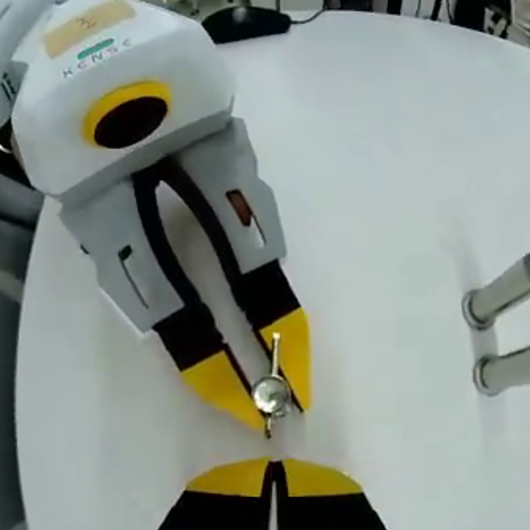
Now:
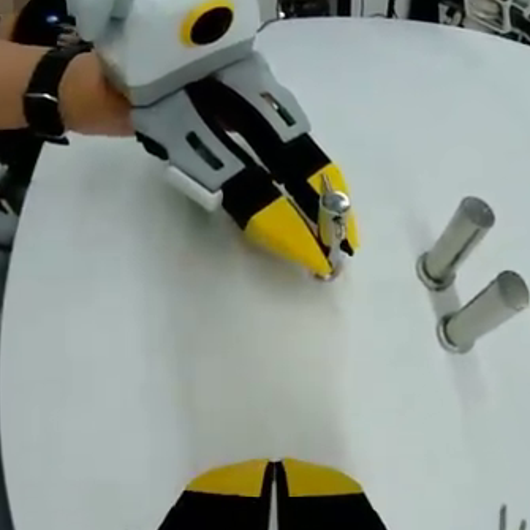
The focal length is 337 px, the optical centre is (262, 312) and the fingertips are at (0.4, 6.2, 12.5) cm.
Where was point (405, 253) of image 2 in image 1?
[453, 287]
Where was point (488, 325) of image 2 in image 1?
[525, 379]
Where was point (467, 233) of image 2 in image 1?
[521, 289]
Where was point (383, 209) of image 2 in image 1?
[434, 238]
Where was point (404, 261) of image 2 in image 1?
[450, 296]
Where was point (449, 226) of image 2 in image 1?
[504, 276]
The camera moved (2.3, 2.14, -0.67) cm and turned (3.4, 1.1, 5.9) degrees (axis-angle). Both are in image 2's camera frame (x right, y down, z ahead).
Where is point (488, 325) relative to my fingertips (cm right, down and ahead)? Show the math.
Same point in image 1: (525, 379)
Lens distortion: too large to triangulate
Estimated depth ≈ 13.2 cm
Right of the camera ≈ 10.5 cm
Down from the camera ≈ 0.6 cm
Offset = (right, down, depth) − fingertips = (10.5, 0.6, 13.2) − (0.4, 6.2, 12.5) = (10.1, -5.6, 0.7) cm
Would closing now pinch that exact spot? no
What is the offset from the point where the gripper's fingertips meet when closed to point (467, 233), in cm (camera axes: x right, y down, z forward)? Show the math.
Same point in image 1: (521, 289)
Lens distortion: large, but it has little effect on this depth
Without the rotation = (521, 289) rotated by (-3.4, -1.1, -5.9) degrees = (507, 284)
Disparity in y = 284 − 233 = 51 px
Pixels from centre = 284 − 312 = -28 px
Depth = (focal length × move down − pixels from centre × move ahead) ÷ disparity = (337 × 2.14 − (-28) × (-0.67)) ÷ 51 = (721.18 − 18.76) ÷ 51 = 702.42 ÷ 51 = 13.8 cm
Right of the camera ≈ 9.9 cm
Down from the camera ≈ -3.9 cm
Offset = (right, down, depth) − fingertips = (9.9, -3.9, 13.8) − (0.4, 6.2, 12.5) = (9.5, -10.1, 1.3) cm
Would closing now pinch that exact spot? no
